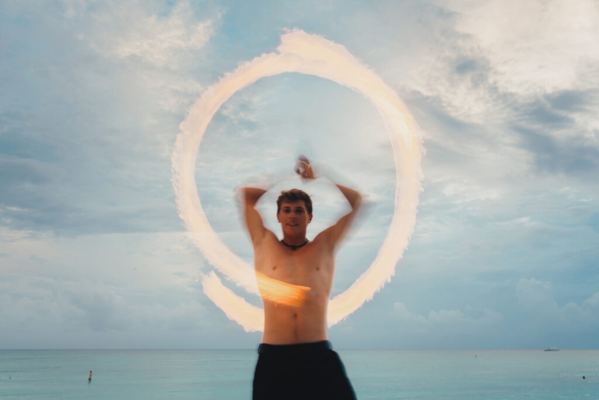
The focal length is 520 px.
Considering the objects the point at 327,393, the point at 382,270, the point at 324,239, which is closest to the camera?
the point at 327,393

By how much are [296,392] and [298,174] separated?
2.36m

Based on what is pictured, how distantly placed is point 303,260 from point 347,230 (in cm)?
65

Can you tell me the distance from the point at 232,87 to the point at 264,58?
669 millimetres

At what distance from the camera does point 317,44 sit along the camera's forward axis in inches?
311

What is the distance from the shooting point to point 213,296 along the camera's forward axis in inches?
279

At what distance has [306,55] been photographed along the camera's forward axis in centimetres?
788

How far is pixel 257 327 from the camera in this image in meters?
6.89

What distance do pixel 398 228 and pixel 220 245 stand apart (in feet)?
8.23

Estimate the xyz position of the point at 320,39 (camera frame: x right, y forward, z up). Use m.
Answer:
(0.32, 7.88, 2.42)

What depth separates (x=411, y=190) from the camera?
750 cm

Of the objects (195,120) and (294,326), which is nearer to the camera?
(294,326)

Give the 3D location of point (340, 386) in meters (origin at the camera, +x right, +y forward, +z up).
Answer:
(0.39, 5.05, -1.80)

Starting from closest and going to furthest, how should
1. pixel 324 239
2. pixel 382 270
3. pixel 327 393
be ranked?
pixel 327 393, pixel 324 239, pixel 382 270

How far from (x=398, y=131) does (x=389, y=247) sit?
6.12 feet

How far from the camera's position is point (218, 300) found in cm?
711

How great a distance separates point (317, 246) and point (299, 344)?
1102mm

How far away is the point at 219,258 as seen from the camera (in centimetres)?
723

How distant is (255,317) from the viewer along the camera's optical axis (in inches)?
277

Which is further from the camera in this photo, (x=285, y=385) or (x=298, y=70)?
(x=298, y=70)

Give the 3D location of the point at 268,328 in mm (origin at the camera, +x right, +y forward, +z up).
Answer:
(-328, 5562, -1368)

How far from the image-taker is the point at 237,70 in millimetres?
7781

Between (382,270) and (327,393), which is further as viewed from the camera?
(382,270)
